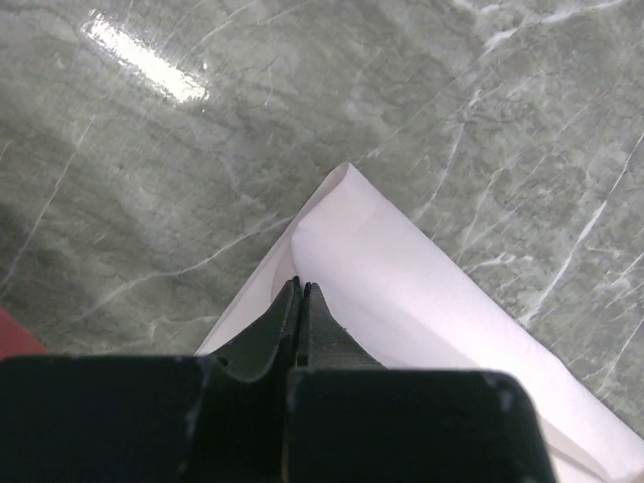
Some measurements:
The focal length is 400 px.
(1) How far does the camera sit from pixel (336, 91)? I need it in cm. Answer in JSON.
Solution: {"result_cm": 19.5}
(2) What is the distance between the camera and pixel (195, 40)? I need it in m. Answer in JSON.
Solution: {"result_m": 0.172}
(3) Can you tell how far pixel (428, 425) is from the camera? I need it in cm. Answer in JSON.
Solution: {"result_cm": 3.0}
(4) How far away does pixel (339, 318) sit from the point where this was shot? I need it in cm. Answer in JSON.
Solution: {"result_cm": 23.1}
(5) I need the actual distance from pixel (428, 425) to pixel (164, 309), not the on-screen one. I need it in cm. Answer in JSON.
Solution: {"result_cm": 19.3}
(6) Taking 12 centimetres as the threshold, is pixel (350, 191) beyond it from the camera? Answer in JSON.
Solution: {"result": true}
